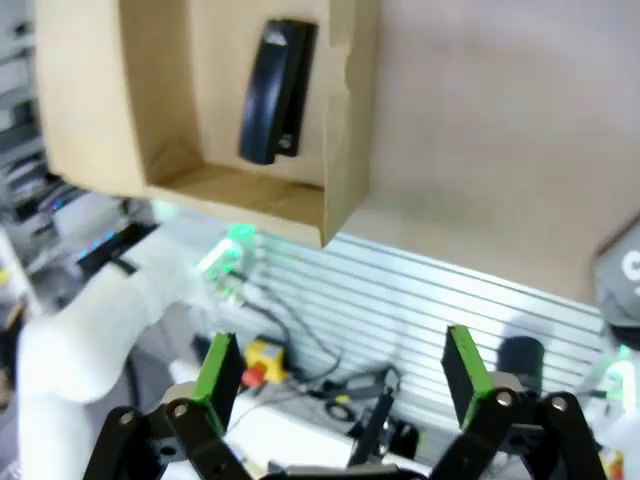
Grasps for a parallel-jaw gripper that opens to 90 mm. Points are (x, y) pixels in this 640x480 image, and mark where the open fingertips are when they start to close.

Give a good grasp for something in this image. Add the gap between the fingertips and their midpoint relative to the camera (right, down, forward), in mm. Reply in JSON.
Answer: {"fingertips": [[241, 83], [322, 102]], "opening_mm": 75, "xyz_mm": [-31, -123, 268]}

